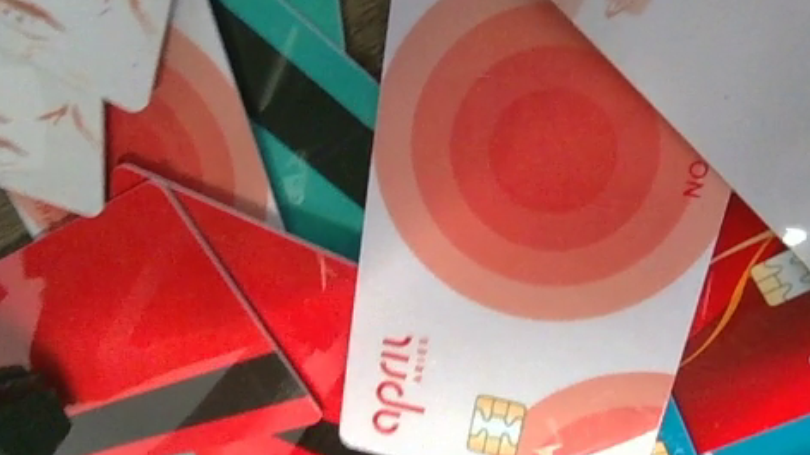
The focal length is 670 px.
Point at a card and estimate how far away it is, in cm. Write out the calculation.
Location: (543, 218)
Endpoints: (368, 196), (710, 248)
Apparent span = √((710 − 368)² + (248 − 196)²) = 346 px
True span ≈ 5.6 cm
Distance from the camera = focal length × true span ÷ apparent span = 670 × 5.6 ÷ 346 = 10.8 cm
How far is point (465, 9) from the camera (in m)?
0.095
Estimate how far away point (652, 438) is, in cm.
12.3
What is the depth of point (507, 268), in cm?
11.2
